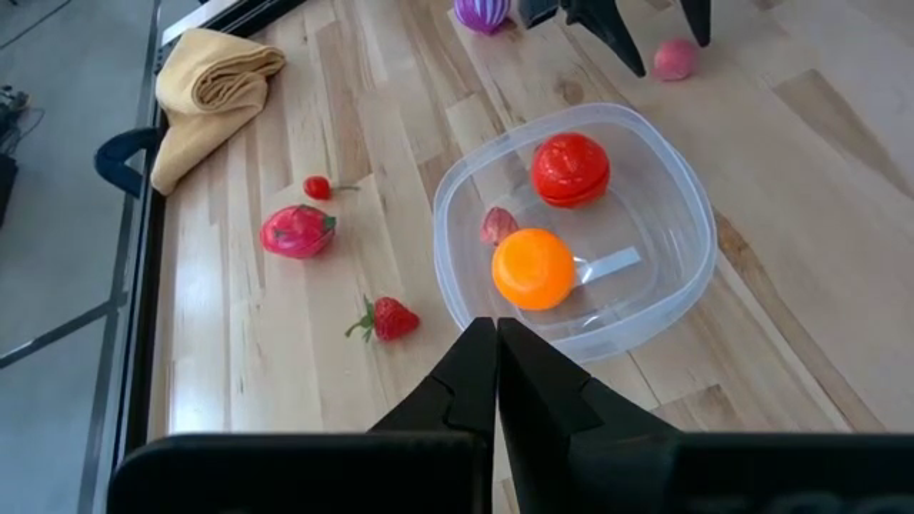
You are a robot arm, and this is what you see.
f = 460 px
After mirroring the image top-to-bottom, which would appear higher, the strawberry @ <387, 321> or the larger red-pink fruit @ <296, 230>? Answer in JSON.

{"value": "the strawberry"}

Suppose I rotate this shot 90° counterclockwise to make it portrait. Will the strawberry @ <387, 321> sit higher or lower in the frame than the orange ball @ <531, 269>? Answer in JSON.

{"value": "lower"}

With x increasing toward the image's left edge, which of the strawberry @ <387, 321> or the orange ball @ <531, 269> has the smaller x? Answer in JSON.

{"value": "the orange ball"}

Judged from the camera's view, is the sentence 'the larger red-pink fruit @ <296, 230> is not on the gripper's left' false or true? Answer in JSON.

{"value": "false"}

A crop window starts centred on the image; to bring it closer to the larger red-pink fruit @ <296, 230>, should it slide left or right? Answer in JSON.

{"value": "left"}

